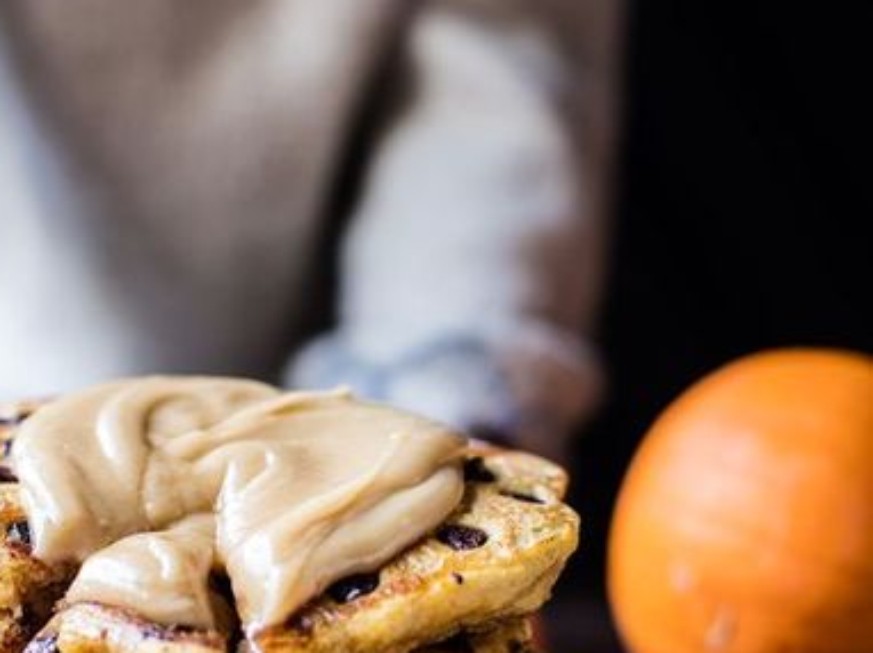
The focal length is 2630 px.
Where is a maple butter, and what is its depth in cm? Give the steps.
Location: (227, 492)
Opposite edges: (26, 496), (460, 487)
Span in the image = √((460 - 26)² + (496 - 487)²) = 434 px
Physical span ≈ 7.1 cm
Depth = focal length · physical span / span in the image = 2630 · 7.1 / 434 = 43.0 cm
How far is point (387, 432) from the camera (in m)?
0.440
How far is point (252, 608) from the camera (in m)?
0.404
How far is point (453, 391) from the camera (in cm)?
63.6
